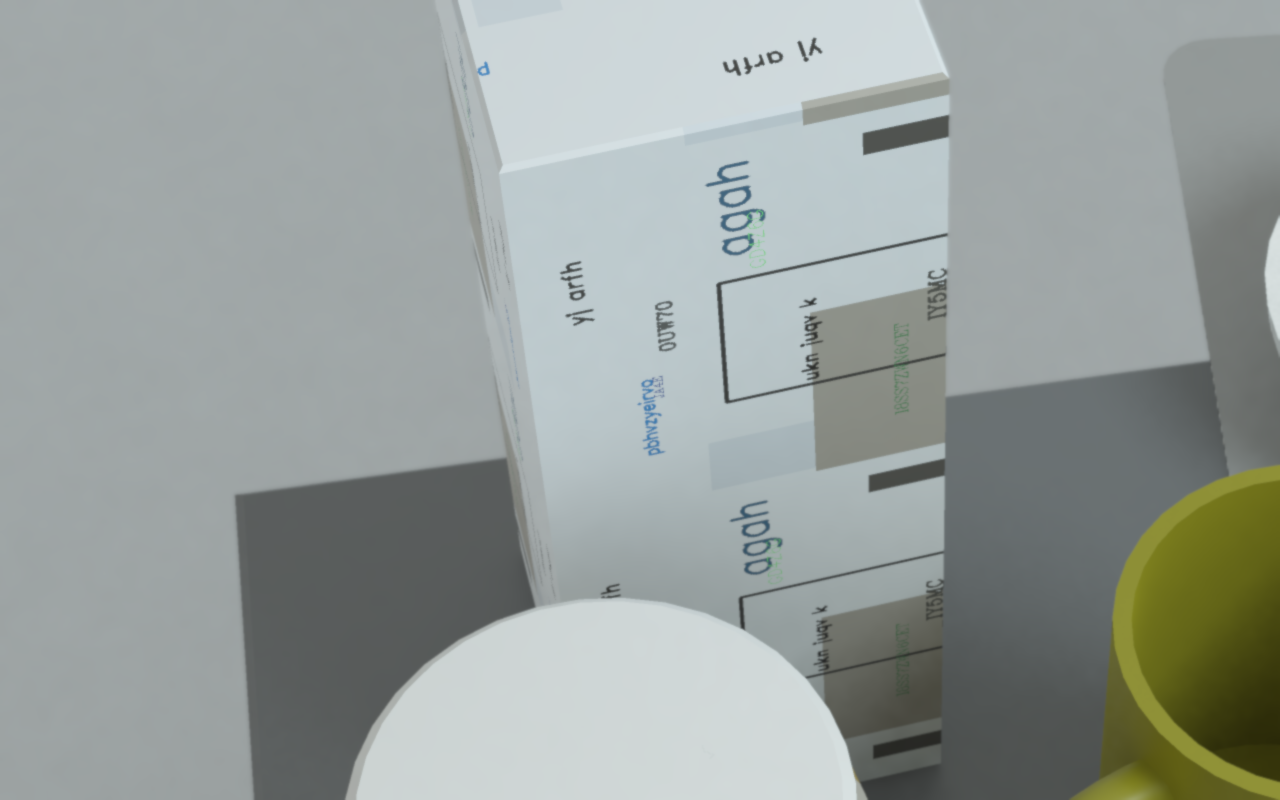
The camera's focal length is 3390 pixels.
camera to pixel <1088, 417> distance pls
Report lengths in m. Number only.
Answer:
0.67
Pixel <819, 672>: less than 0.27 m from camera?
Answer:
No
From this vantage point, how far off is pixel <111, 155>, in m? Number only.
Answer:
2.01
Okay, pixel <302, 417> versus pixel <760, 681>: which one's closer to the camera?
Answer:
pixel <760, 681>
Between pixel <302, 417> and pixel <111, 155>, what's the distance, in m? Number only.
Answer:
0.24
Report the depth value at pixel <218, 120>. Report lengths in m. Number only.
Answer:
2.02
Give me the range from the camera to pixel <143, 363>. Report lengths in m. Number only.
Answer:
1.91
Distance, pixel <143, 363> to pixel <218, 120>, in m? Number only.
Answer:
0.19
